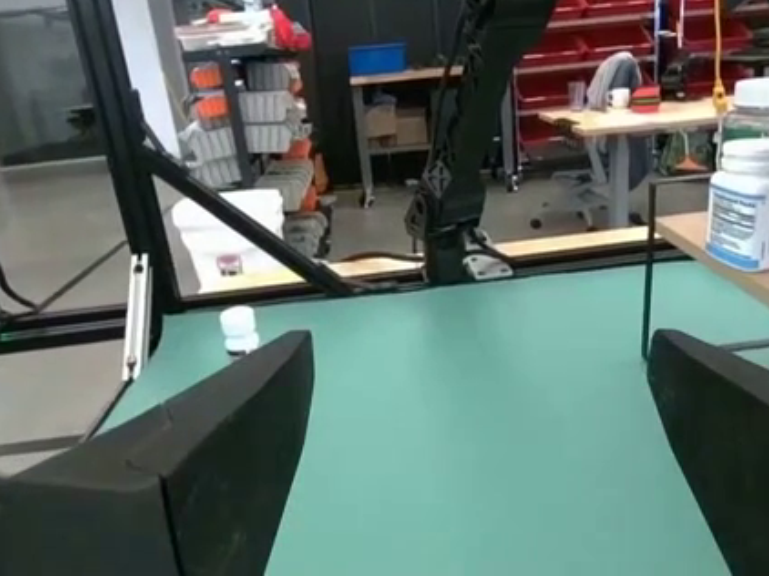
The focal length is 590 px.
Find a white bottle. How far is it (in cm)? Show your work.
Position in the image: (751, 192)
Endpoints: (747, 270), (756, 139)
Apparent size = √((756 - 747)² + (270 - 139)²) = 131 px
Real size ≈ 8.7 cm
Depth = focal length · real size / apparent size = 590 · 8.7 / 131 = 39.2 cm
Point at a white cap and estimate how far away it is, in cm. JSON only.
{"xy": [758, 92], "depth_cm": 44.1}
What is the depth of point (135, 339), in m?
0.65
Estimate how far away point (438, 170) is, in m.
0.70
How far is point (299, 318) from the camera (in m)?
0.72
